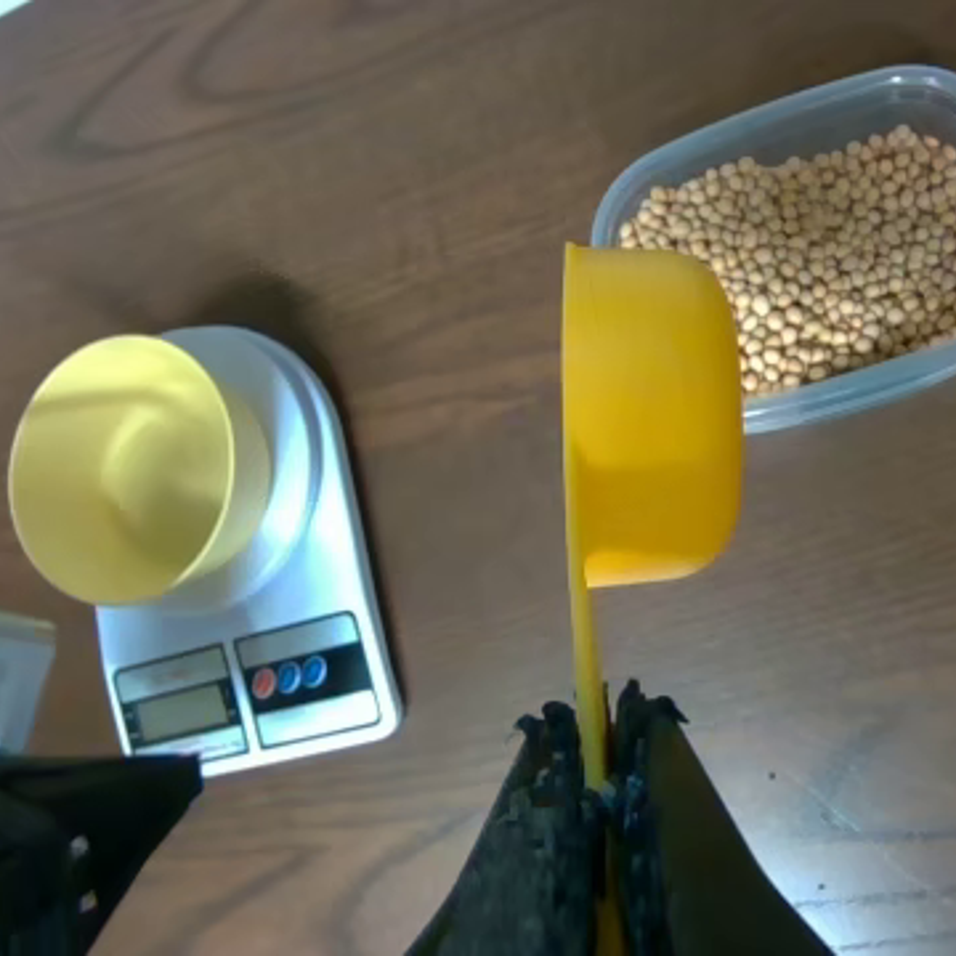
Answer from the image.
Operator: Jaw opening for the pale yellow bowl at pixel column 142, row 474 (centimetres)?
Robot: 11.2 centimetres.
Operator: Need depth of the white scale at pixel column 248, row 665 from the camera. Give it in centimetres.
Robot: 42.0 centimetres.
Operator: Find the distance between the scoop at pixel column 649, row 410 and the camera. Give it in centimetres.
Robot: 11.6 centimetres.
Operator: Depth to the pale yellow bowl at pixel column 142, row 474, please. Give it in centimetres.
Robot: 42.0 centimetres.
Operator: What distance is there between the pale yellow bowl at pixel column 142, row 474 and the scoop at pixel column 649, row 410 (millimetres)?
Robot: 378 millimetres.
